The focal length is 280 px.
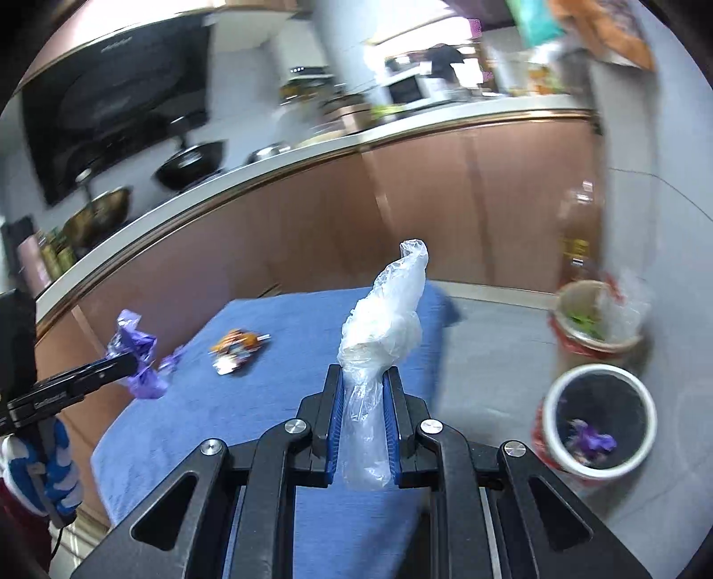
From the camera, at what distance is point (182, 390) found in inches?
17.06

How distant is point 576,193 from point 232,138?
152.9 centimetres

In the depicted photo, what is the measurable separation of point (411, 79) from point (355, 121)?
0.43 meters

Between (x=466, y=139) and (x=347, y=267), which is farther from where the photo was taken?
(x=347, y=267)

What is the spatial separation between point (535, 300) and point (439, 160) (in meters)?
0.66

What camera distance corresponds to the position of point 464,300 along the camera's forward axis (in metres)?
1.18

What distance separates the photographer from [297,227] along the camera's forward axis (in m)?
0.88

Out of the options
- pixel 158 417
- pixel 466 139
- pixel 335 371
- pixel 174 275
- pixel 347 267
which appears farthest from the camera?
pixel 347 267

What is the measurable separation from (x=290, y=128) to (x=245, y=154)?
349 millimetres

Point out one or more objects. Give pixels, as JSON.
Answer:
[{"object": "clear plastic bag", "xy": [388, 321]}, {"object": "white-rimmed bin", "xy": [600, 419]}]

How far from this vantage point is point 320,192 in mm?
925

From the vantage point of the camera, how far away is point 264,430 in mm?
309

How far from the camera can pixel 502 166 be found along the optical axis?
0.75 meters

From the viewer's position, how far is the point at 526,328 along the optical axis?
90.6cm

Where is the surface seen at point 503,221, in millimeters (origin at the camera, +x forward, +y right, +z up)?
(864, 506, 292)

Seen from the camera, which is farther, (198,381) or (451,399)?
(451,399)

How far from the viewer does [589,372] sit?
405 mm

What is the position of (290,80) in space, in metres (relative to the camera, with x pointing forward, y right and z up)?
(1.154, -0.409, 1.271)
